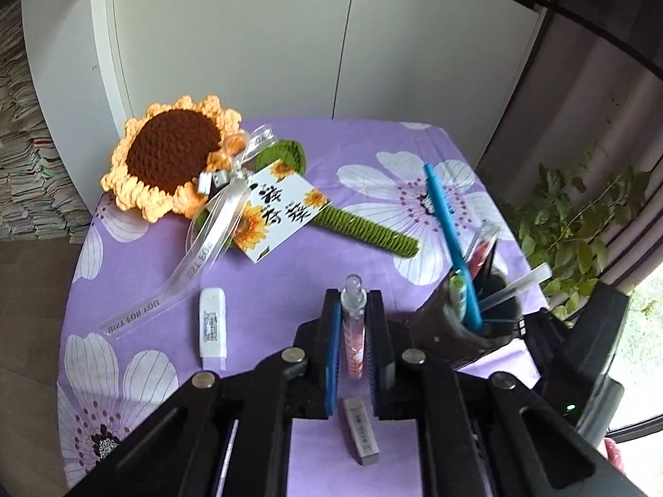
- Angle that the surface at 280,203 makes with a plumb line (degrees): 83
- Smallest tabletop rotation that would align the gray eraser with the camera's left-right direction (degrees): 78
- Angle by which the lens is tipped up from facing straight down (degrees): 35
